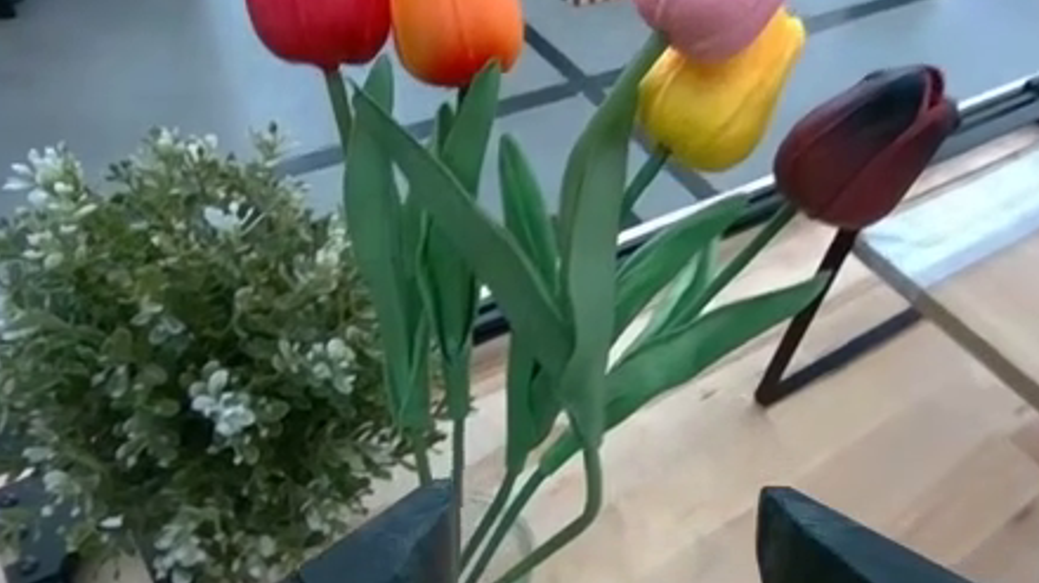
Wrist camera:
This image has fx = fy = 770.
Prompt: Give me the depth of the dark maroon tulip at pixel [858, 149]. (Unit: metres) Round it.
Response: Approximately 0.19 metres.

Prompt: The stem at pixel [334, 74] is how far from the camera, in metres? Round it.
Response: I'd say 0.19 metres.

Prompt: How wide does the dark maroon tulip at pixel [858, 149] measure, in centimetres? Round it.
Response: I'd put it at 3 centimetres.

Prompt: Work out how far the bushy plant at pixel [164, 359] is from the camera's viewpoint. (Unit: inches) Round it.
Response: Around 10 inches.

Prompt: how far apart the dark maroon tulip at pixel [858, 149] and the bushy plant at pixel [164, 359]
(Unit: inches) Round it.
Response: Roughly 9 inches in a straight line.

